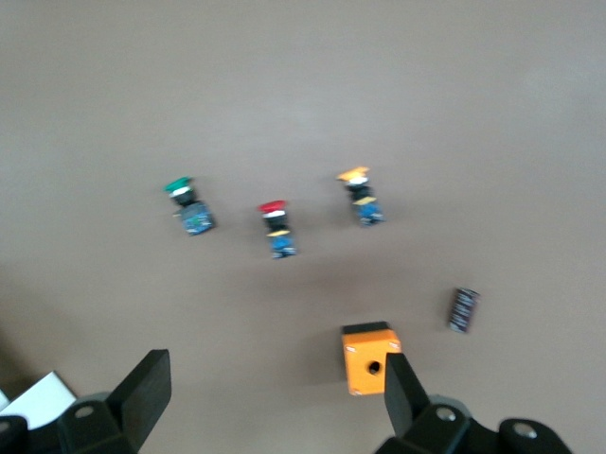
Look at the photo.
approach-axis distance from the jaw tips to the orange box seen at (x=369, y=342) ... 32.6 centimetres.
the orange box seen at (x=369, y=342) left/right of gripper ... Right.
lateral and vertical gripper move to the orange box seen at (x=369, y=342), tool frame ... Right 10.3 centimetres, then down 13.7 centimetres.
